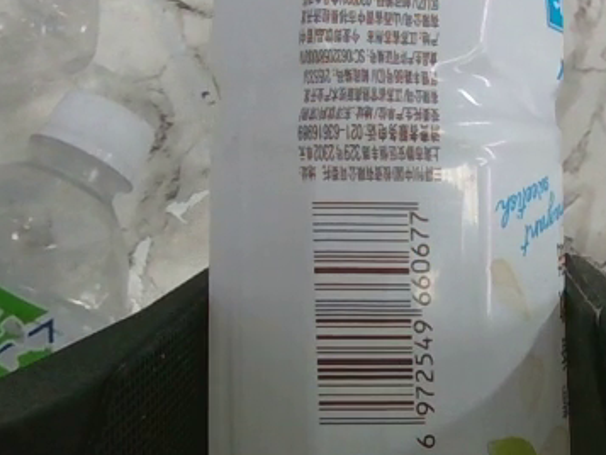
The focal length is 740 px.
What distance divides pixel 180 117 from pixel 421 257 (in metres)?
0.204

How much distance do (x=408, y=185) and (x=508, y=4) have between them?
33 millimetres

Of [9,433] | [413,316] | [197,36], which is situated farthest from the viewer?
[197,36]

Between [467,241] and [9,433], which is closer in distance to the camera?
[9,433]

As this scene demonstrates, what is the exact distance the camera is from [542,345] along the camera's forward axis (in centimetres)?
10.8

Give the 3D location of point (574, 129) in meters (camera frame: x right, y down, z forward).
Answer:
(0.163, -0.058, 0.419)

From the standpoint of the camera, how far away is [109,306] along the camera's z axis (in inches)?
8.67

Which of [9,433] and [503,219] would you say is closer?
[9,433]

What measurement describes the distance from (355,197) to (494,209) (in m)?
0.020

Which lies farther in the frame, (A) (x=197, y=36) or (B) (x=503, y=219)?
(A) (x=197, y=36)

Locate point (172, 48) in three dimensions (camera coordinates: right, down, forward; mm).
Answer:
(-48, -68, 288)

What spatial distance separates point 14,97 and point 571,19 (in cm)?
31.3

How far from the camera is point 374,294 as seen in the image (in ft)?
0.334

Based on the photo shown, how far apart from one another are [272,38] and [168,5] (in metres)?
0.195

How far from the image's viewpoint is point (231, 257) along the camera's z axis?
11.0 cm

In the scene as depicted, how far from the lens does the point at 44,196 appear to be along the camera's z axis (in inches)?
8.63

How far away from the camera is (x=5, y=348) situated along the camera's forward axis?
198 mm

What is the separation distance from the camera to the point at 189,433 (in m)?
0.113

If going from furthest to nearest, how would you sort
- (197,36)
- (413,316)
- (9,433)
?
(197,36), (413,316), (9,433)

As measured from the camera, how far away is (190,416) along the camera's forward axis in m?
0.113

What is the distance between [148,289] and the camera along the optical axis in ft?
0.926

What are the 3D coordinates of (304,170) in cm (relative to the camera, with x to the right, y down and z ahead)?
(0.1, -0.8, 10.4)
